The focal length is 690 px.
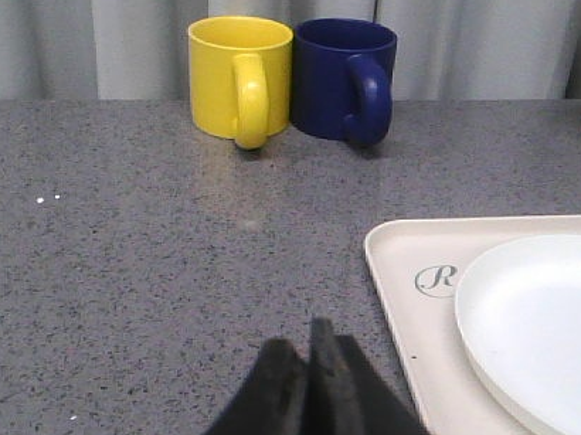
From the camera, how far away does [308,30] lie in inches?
24.47

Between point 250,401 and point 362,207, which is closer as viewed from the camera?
point 250,401

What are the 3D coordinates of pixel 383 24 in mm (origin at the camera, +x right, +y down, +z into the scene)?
(85, -177, 640)

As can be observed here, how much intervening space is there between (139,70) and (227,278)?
0.974 feet

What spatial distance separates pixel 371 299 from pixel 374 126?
18.6 cm

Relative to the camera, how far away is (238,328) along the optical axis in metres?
0.388

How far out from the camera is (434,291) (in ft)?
1.380

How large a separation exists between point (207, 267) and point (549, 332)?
0.675 ft

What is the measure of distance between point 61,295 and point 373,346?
183mm

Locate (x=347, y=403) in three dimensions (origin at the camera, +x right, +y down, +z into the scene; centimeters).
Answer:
(0.8, 2.5, 9.1)

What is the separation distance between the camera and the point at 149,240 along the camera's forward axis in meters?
0.460

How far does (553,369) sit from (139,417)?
213 mm

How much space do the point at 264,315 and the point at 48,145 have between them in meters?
0.276

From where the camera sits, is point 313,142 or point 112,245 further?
point 313,142

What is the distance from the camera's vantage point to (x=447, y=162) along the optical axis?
1.868 ft

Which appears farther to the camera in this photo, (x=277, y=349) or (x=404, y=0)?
(x=404, y=0)

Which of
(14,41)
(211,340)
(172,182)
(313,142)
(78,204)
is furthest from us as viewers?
(14,41)

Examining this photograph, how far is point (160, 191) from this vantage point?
0.514 metres

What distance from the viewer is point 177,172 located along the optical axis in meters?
0.540

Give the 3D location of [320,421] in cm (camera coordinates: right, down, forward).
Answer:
(0.5, 3.1, 10.6)

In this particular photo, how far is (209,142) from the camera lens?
587 mm

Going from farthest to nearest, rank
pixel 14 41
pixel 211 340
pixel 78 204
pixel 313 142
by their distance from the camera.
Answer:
pixel 14 41, pixel 313 142, pixel 78 204, pixel 211 340

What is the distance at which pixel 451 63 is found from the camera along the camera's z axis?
2.237 feet
